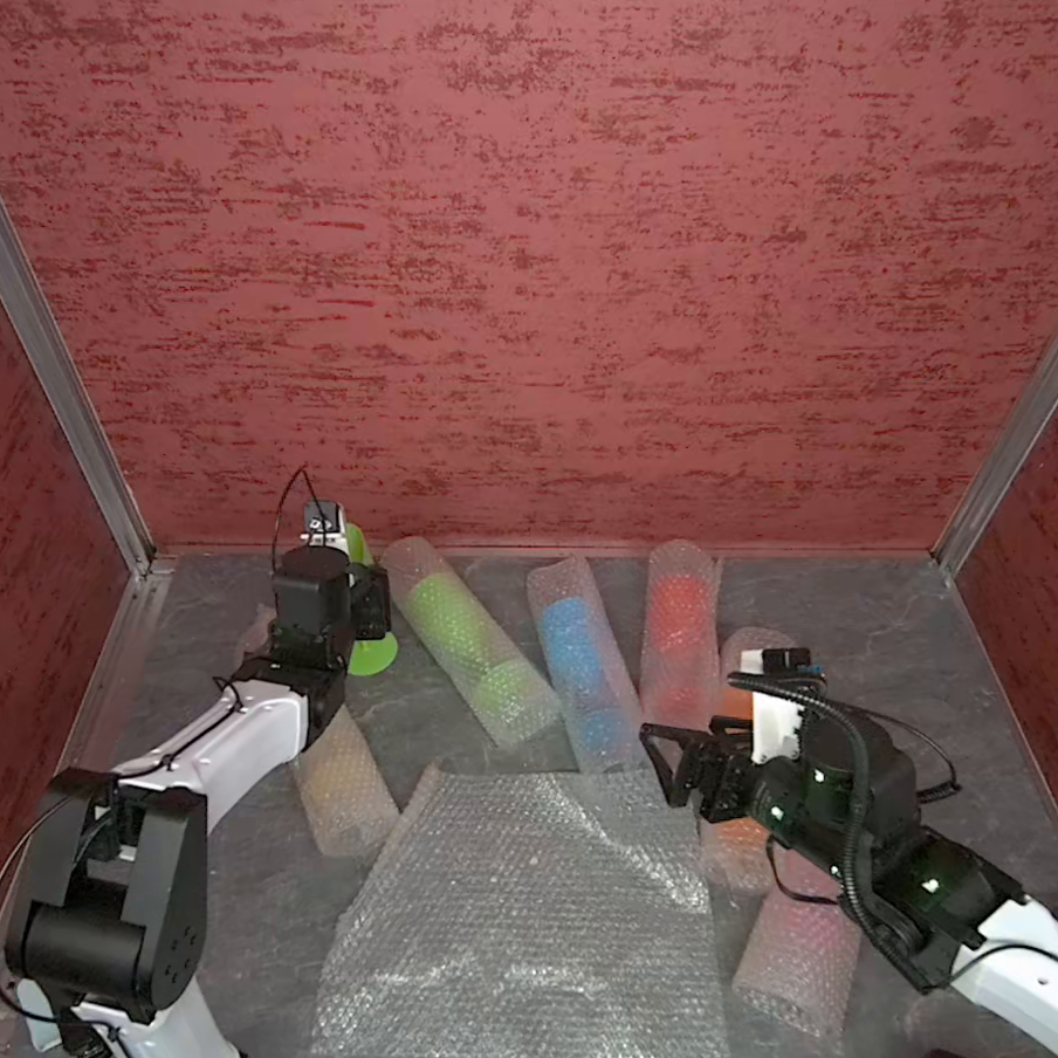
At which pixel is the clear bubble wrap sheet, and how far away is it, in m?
(494, 895), 0.906 m
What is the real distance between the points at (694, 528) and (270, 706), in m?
0.77
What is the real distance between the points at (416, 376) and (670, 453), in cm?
34.6
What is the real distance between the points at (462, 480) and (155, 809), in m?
0.75
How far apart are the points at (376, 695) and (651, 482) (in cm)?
47.1
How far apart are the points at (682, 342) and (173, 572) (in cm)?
77.3
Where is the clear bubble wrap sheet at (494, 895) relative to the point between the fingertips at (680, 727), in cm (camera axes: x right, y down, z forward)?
-17.1, 19.5, 13.7
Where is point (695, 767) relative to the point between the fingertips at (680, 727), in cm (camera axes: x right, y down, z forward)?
-0.8, 2.1, -9.6
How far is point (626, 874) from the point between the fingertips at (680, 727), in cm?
24.0
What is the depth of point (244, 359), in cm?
101.5
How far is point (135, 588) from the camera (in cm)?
125.7
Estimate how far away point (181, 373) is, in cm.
103.7
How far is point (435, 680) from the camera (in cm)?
108.5
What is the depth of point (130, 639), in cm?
116.3
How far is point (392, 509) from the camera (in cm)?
120.5
